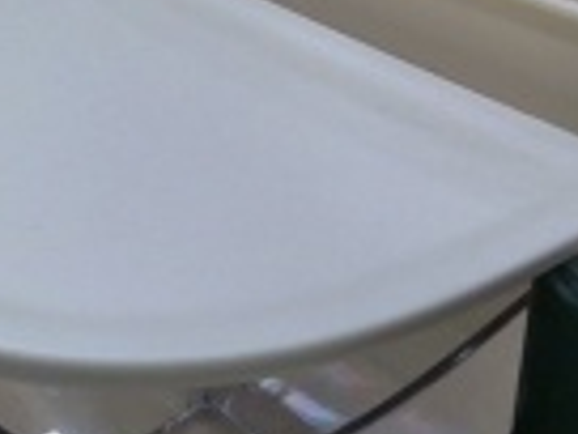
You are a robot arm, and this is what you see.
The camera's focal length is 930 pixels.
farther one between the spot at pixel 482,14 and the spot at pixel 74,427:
The spot at pixel 74,427.
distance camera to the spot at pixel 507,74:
0.122 metres.
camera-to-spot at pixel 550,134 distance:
0.116 metres.
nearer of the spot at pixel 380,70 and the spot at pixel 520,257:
The spot at pixel 520,257.
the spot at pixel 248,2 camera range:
0.164 metres.
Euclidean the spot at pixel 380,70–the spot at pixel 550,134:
0.030 metres.
